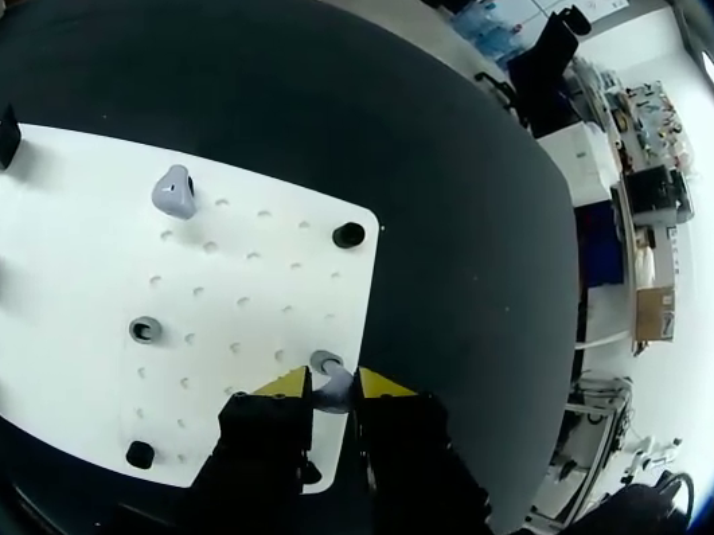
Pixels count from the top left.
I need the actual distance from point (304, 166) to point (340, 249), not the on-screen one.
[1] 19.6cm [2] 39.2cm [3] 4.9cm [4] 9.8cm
[3] 4.9cm
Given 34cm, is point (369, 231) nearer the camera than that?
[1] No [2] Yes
[2] Yes
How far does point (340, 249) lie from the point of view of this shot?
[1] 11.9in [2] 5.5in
[2] 5.5in
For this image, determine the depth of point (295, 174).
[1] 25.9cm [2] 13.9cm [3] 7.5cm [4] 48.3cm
[2] 13.9cm
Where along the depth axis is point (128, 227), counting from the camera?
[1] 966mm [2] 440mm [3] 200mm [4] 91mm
[4] 91mm
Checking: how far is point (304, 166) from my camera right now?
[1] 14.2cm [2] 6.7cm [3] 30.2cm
[1] 14.2cm
